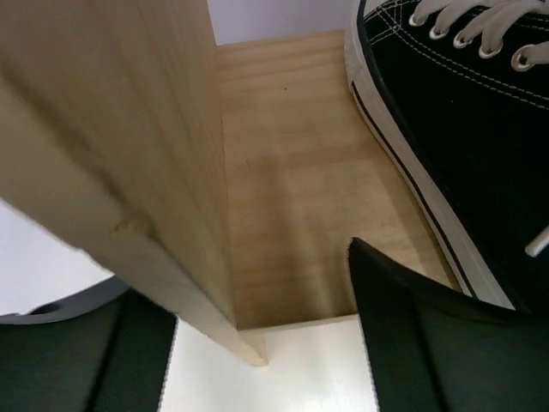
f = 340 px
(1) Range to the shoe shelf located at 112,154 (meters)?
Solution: approximately 0.048 meters
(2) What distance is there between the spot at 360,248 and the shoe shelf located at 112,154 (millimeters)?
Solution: approximately 107 millimeters
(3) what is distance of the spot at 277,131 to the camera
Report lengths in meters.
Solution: approximately 0.204 meters
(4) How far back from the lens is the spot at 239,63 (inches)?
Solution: approximately 9.2 inches
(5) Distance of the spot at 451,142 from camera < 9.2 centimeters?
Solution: no
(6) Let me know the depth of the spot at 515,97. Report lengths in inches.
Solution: approximately 5.1 inches
